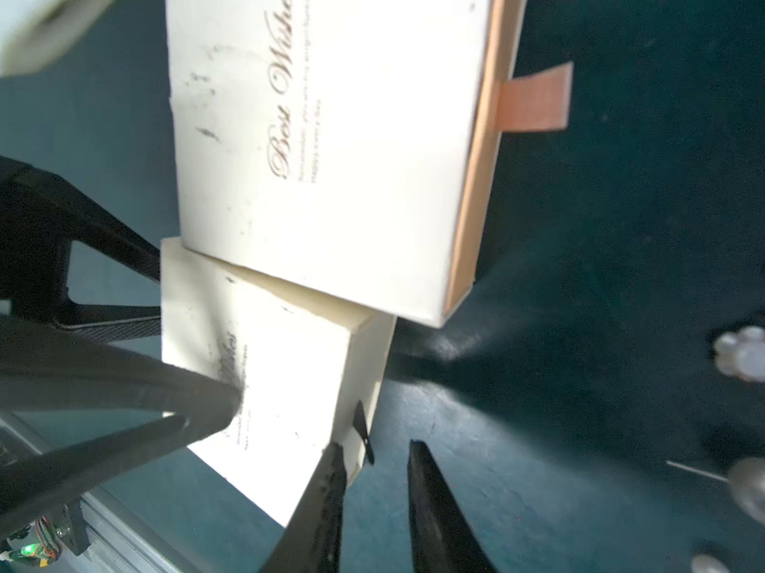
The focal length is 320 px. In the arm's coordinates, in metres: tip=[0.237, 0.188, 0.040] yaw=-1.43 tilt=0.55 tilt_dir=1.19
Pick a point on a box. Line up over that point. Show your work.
Box: pixel (259, 333)
Spot straight below the gripper: (404, 409)
Offset right in the image ~ -0.033 m
Offset up in the image ~ 0.034 m
Image right, in the arm's axes = (cos(yaw), sin(yaw)) = (cos(-1.43), sin(-1.43)) = (0.140, -0.990)
Image up, in the arm's axes = (-sin(yaw), cos(yaw)) = (0.990, 0.140)
Move = offset right * image right + offset up * image up = -0.033 * (0.140, -0.990) + 0.034 * (0.990, 0.140) = (0.029, 0.037) m
Target = tip + move = (0.237, 0.188) + (0.029, 0.037) = (0.266, 0.225) m
Length of the move = sqrt(0.029**2 + 0.037**2) = 0.047 m
Lined up already (within 0.02 m)? 0.047 >= 0.02, so no
